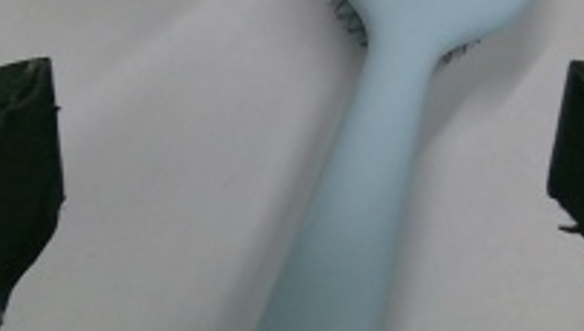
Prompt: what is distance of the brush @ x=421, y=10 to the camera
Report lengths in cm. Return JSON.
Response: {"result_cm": 19.0}

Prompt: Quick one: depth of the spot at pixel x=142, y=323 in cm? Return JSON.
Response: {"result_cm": 17.8}

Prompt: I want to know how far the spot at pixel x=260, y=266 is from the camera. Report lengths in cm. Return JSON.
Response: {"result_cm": 18.8}

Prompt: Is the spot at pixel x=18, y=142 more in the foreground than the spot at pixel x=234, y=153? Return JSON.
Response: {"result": true}

